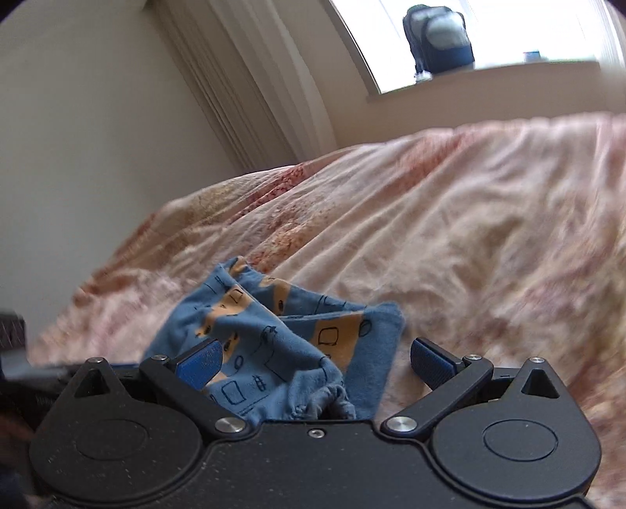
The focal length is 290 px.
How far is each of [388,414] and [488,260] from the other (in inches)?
4.39

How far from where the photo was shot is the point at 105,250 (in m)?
1.660

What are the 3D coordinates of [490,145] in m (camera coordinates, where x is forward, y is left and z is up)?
(0.246, -0.180, 0.132)

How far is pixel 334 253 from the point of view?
253mm

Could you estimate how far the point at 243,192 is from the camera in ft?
1.797

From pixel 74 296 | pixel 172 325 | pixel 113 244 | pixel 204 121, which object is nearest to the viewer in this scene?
pixel 172 325

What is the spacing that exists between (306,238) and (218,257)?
15.6cm

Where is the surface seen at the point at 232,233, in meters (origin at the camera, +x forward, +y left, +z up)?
(0.409, 0.122, 0.055)

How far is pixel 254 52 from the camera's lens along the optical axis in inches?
56.38

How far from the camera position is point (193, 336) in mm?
216

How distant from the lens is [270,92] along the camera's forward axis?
5.274 feet

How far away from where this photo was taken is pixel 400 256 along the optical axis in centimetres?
21.1

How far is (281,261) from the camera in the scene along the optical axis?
29.7 cm

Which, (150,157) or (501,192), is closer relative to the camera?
(501,192)

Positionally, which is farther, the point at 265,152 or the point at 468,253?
the point at 265,152

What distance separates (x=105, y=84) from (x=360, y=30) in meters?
1.852

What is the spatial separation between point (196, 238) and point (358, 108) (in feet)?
4.556
